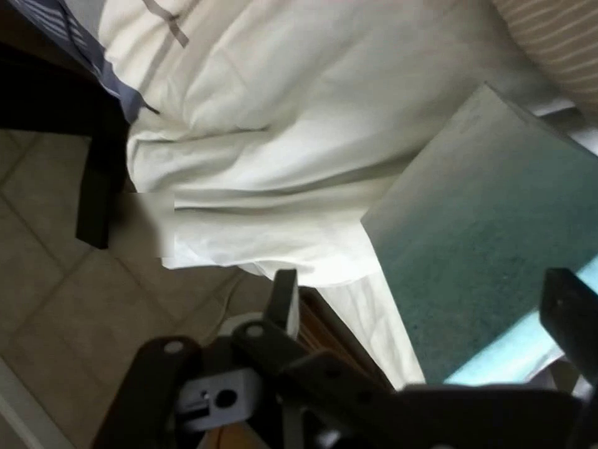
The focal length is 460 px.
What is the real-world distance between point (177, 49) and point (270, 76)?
9.6 centimetres

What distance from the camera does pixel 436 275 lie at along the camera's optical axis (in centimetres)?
18.8

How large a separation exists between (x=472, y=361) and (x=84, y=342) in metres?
1.34

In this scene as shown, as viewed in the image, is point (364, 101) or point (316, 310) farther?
point (316, 310)

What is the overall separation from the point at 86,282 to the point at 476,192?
1259 mm

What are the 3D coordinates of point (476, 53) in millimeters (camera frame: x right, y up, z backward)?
(108, 104, -271)

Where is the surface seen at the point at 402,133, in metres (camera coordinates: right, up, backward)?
(0.066, 0.058, -0.287)

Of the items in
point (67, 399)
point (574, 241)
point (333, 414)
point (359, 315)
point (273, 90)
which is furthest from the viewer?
point (67, 399)

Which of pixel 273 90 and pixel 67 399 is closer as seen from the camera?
pixel 273 90

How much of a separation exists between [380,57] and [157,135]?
0.20m

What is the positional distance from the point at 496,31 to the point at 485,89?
0.07 metres

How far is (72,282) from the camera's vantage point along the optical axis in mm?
1279

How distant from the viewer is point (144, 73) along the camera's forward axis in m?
0.40

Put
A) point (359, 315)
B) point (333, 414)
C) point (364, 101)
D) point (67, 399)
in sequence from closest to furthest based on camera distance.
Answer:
point (333, 414) → point (364, 101) → point (359, 315) → point (67, 399)

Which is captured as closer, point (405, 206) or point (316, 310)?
point (405, 206)

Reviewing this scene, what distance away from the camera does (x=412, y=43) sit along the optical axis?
0.28 meters

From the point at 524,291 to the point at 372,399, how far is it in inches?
3.85

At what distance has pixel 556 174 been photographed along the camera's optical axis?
166mm

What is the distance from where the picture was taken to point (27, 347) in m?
1.36

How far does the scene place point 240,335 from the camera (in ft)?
0.37

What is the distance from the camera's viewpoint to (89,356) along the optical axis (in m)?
1.30

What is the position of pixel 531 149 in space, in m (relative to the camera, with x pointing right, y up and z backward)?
(0.095, 0.031, -0.181)

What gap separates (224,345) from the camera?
0.382 ft
